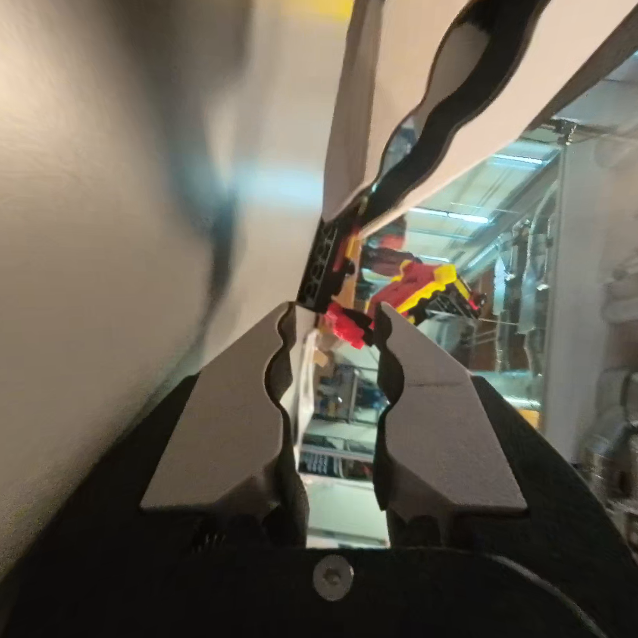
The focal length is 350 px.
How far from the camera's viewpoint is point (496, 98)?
0.103 metres

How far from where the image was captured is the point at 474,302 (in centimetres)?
17.5

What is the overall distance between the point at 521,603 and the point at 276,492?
4.6cm

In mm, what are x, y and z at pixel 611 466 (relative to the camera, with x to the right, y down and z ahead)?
(2152, 1085, 2370)

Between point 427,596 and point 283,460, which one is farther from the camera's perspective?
point 283,460

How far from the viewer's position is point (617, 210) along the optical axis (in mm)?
2876

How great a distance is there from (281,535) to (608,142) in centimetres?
399.9

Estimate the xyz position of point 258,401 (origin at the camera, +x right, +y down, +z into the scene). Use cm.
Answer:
(-1.4, 2.1, 8.6)

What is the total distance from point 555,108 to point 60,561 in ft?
0.543

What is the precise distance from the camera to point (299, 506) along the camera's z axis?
0.472ft

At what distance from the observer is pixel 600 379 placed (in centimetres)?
262.7

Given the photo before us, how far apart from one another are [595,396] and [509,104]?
339.7cm

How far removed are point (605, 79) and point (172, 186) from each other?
14.099 ft

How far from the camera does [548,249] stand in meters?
3.588

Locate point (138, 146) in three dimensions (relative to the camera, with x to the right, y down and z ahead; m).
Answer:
(-0.035, -0.034, 0.073)

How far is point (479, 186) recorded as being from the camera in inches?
189.88

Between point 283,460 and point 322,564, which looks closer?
point 322,564

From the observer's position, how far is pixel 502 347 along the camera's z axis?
439.2cm

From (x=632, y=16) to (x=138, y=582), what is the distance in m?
0.171

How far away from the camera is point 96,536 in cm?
5.9
